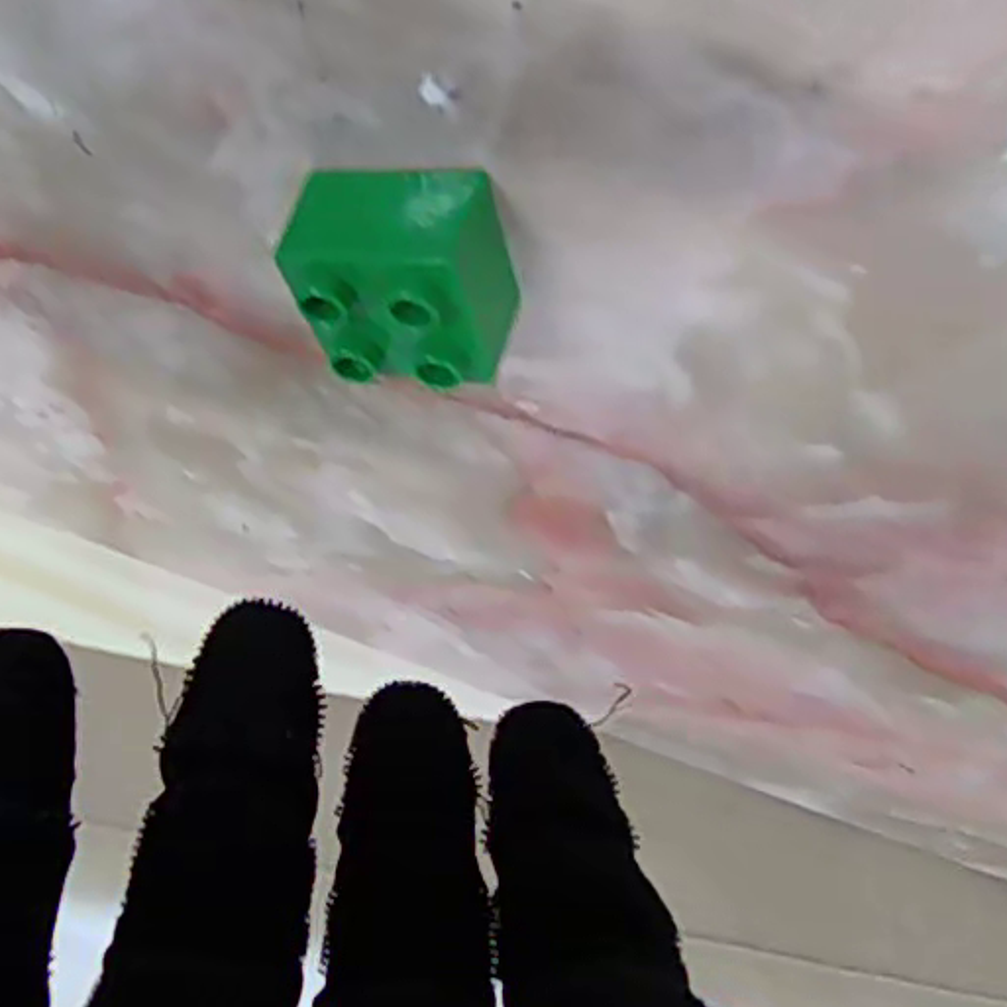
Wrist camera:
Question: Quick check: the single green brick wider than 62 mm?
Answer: No

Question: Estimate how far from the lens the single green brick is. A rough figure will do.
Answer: 170 mm

